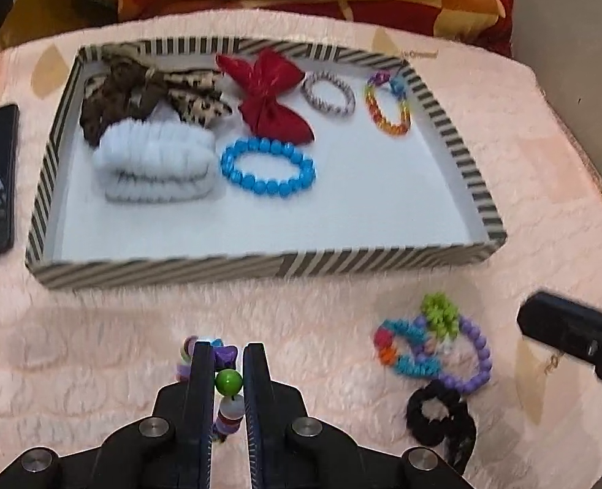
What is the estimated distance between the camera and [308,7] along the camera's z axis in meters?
0.393

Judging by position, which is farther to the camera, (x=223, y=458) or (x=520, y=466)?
(x=520, y=466)

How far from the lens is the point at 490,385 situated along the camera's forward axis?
0.788ft

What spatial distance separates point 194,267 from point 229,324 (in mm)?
41

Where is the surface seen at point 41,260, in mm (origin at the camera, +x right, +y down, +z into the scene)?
(-150, 8, 182)

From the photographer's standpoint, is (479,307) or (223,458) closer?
(223,458)

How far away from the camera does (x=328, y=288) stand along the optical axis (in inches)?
9.57

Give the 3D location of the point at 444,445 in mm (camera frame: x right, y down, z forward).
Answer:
(99, 125, 208)

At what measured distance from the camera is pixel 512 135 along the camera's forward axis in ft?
1.379

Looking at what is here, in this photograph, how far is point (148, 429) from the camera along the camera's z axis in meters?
0.071

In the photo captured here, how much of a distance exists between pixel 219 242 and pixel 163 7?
0.294m

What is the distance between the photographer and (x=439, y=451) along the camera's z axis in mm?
205

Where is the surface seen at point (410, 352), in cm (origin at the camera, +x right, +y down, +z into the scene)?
(7.4, 6.9, 23.5)

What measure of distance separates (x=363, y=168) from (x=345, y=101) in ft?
0.281

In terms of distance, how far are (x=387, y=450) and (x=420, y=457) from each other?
153mm

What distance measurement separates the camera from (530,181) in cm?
38.2

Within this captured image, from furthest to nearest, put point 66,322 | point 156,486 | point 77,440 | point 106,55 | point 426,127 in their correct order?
point 426,127 → point 106,55 → point 66,322 → point 77,440 → point 156,486

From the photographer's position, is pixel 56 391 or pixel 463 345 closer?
pixel 56 391

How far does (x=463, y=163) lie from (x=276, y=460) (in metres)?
0.300

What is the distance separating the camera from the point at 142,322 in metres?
0.201

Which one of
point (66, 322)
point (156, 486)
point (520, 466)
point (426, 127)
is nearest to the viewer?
point (156, 486)

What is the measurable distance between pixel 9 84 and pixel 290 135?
0.273 meters

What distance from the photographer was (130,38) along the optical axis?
1.009ft
